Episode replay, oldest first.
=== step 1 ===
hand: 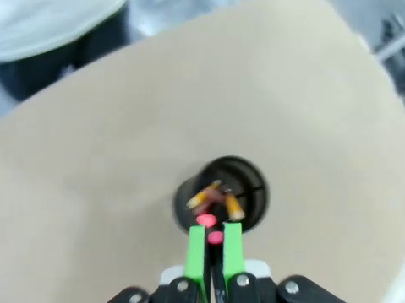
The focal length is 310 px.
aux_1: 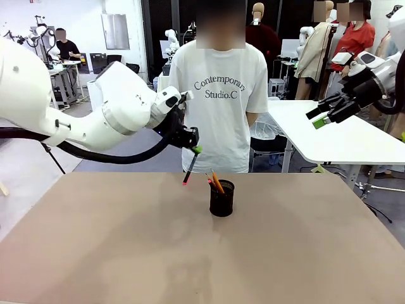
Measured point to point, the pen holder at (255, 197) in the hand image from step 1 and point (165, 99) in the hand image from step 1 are 19 centimetres apart.
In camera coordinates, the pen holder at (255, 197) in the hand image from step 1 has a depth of 33 centimetres.
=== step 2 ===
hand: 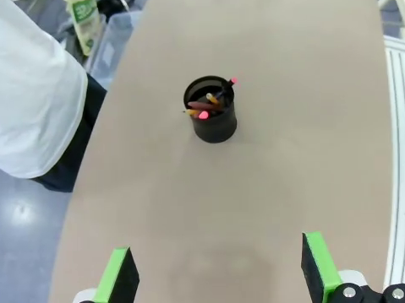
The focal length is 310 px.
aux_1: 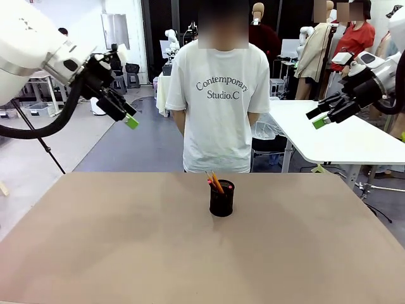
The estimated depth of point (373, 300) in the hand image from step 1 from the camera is 44 centimetres.
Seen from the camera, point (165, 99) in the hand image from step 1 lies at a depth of 43 centimetres.
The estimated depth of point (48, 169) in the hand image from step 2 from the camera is 74 centimetres.
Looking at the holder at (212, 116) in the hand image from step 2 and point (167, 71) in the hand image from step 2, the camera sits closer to the holder at (212, 116) in the hand image from step 2.
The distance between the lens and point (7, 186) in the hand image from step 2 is 172 centimetres.
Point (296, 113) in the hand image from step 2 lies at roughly 57 centimetres from the camera.
